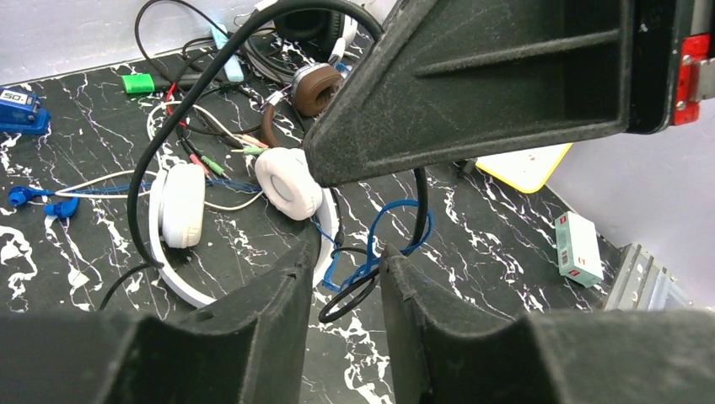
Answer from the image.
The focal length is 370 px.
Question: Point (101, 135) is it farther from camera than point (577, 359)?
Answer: Yes.

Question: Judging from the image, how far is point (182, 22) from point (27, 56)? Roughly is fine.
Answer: Roughly 8 inches.

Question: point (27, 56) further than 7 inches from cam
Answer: Yes.

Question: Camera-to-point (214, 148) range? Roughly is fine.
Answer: Roughly 18 inches.

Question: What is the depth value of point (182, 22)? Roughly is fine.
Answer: Roughly 21 inches.

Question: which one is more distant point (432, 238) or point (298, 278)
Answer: Point (432, 238).

